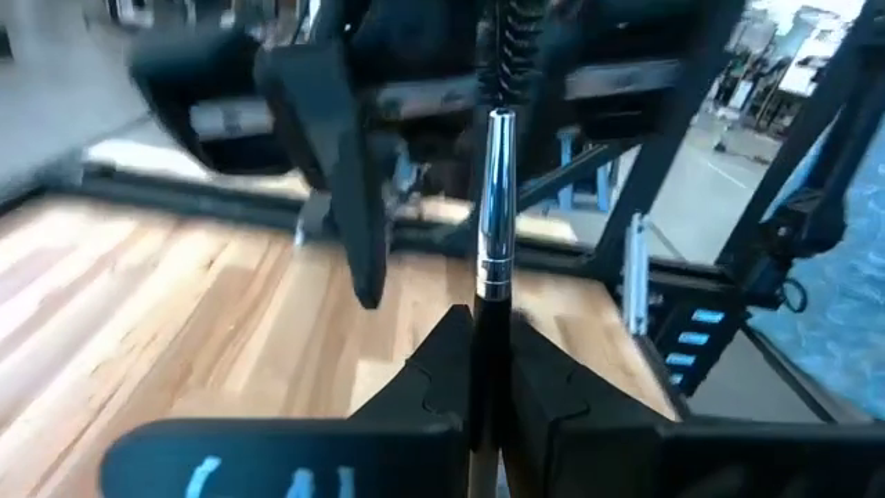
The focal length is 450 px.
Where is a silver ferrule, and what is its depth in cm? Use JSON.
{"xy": [495, 244], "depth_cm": 8.4}
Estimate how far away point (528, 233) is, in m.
0.710
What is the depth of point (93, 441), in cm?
30.3
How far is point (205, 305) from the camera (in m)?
0.441
